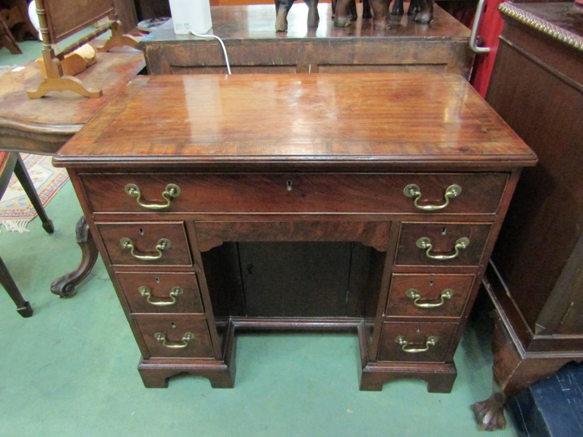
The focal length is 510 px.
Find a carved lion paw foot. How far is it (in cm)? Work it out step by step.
Location: (490, 414)
Opposite edges: (479, 402), (502, 429)
Size in pixels = √((502 − 479)² + (429 − 402)²) = 35 px
True size ≈ 8.0 cm
Distance from the camera = focal length × true size / size in pixels = 510 × 8.0 / 35 = 116.6 cm
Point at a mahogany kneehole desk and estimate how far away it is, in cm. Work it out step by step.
Location: (297, 213)
Opposite edges: (84, 209), (502, 217)
Size in pixels = √((502 − 84)² + (217 − 209)²) = 418 px
True size ≈ 82.1 cm
Distance from the camera = focal length × true size / size in pixels = 510 × 82.1 / 418 = 100.2 cm
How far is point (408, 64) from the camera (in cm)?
129.9
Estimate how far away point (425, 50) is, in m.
1.270
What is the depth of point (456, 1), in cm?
150.7
